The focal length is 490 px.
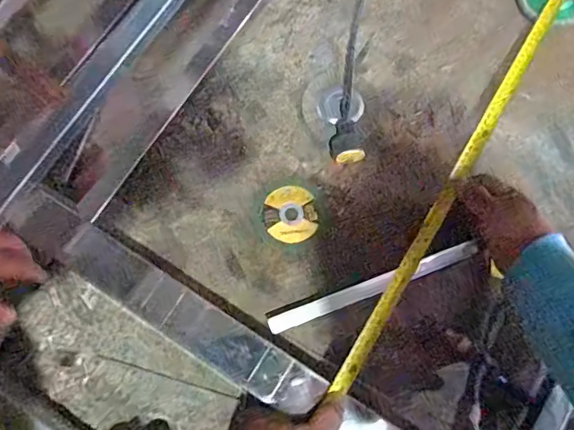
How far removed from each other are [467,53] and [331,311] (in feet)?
1.22

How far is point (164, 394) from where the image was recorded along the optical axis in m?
0.52

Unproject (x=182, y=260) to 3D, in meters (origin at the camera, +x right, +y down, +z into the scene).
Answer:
(-0.119, 0.052, 0.558)

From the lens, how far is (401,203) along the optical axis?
571mm

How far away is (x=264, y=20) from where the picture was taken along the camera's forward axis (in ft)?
2.07

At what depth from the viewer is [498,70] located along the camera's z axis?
2.023 feet

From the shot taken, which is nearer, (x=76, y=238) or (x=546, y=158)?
(x=76, y=238)

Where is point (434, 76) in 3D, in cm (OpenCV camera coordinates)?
(18.8, -17.7, 62.3)

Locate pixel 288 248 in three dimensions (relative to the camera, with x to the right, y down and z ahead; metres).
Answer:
(0.002, 0.038, 0.565)

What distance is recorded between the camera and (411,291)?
21.86 inches

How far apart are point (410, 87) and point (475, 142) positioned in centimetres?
11.8

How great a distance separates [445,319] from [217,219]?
0.28 m

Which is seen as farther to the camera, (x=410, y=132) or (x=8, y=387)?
(x=410, y=132)

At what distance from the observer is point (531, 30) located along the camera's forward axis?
23.88 inches

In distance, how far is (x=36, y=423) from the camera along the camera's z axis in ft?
1.59

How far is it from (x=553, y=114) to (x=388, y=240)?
10.84 inches

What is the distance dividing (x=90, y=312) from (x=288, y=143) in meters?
0.30

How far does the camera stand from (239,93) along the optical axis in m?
0.61

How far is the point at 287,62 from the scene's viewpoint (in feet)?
2.04

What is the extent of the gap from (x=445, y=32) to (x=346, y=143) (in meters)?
0.21

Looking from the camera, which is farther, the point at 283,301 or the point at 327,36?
the point at 327,36
